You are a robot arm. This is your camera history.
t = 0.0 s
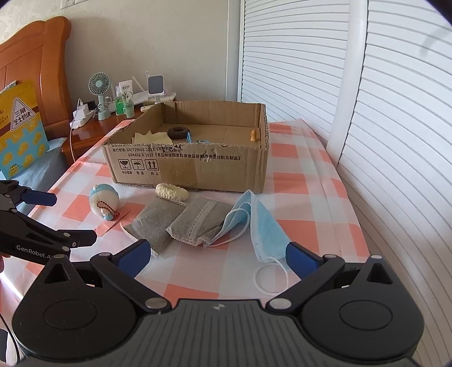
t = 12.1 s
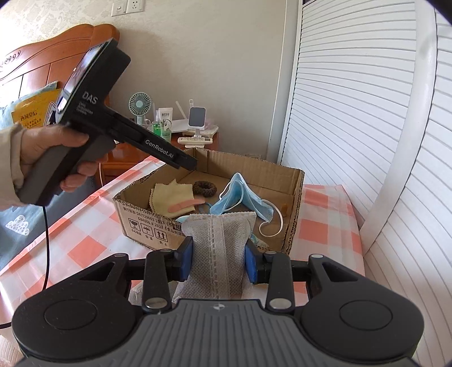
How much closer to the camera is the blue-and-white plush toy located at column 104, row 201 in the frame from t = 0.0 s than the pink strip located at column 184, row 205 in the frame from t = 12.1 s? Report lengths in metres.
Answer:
0.110m
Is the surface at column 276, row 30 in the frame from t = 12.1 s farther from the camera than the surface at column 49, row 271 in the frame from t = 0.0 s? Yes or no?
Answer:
Yes
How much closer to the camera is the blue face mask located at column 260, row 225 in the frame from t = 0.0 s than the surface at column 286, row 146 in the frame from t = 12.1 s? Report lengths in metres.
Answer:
0.729m
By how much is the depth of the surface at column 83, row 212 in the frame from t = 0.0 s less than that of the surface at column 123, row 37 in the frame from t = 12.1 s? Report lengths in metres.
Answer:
0.437m
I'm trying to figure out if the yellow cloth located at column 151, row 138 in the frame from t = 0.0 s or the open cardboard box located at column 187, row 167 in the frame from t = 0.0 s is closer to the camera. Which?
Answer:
The open cardboard box
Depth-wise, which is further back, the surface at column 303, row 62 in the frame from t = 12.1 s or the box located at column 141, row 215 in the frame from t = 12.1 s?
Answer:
The surface at column 303, row 62 in the frame from t = 12.1 s
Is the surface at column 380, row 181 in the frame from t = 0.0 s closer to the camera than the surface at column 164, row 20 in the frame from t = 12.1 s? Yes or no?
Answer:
Yes
